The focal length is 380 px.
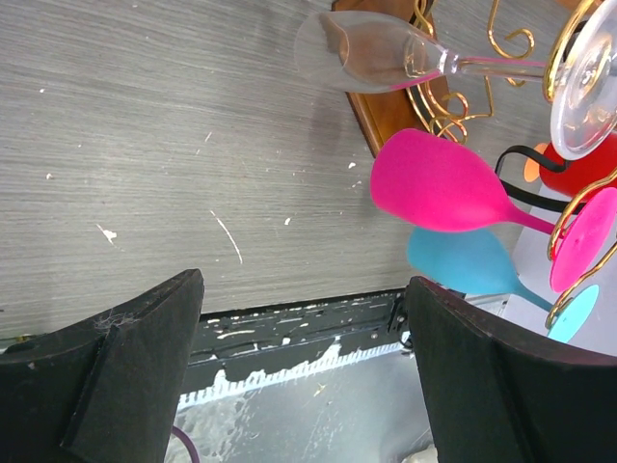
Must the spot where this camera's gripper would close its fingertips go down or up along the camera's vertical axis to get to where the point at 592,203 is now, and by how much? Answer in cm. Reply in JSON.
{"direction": "up", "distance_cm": 3.5}

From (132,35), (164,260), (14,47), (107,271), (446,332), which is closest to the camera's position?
(446,332)

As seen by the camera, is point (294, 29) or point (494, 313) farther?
point (494, 313)

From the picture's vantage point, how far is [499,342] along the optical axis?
0.079 metres

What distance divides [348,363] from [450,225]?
0.404m

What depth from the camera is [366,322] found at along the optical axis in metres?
0.614

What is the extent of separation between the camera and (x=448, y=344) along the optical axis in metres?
0.104

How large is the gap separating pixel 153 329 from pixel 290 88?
0.332m

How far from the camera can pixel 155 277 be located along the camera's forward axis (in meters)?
0.387

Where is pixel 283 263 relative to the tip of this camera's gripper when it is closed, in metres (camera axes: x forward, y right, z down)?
(0.323, -0.029, 0.021)

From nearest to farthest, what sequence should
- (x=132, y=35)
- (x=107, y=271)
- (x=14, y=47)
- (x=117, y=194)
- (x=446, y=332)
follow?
(x=446, y=332)
(x=14, y=47)
(x=132, y=35)
(x=117, y=194)
(x=107, y=271)

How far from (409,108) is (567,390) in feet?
1.473

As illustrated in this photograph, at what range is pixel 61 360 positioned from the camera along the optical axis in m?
0.064

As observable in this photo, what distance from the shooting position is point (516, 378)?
0.233ft

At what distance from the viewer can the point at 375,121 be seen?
17.43 inches

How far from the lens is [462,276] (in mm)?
370

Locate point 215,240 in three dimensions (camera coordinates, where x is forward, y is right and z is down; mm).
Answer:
(407, -101, 8)

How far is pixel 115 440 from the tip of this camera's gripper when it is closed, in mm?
83

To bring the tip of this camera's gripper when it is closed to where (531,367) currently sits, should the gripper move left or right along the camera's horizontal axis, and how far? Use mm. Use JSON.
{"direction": "right", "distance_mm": 42}

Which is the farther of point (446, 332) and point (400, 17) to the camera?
point (400, 17)

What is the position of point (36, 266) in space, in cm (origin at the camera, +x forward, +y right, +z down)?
(32.2, -23.6, 2.9)

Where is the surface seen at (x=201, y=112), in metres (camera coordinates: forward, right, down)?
(0.346, -0.098, -0.111)

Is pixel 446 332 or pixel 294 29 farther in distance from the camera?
pixel 294 29

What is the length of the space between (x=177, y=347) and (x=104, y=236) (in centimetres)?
26.7

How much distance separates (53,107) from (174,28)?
0.374ft

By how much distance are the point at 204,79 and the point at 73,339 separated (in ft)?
1.009

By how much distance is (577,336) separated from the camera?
76.5cm
